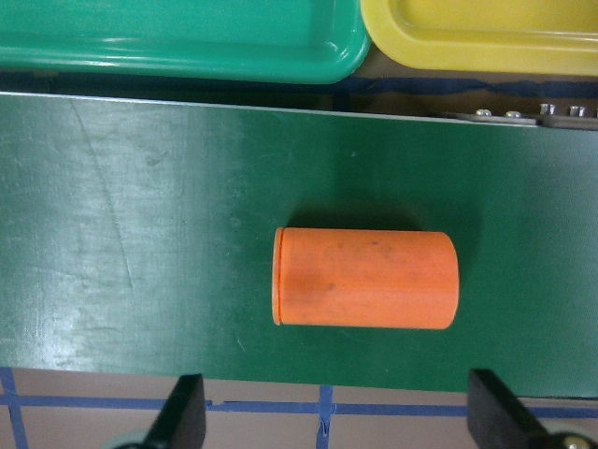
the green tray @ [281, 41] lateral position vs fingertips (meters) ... left 0.024
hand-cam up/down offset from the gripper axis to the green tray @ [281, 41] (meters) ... up 0.154
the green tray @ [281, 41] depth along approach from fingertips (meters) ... 0.114
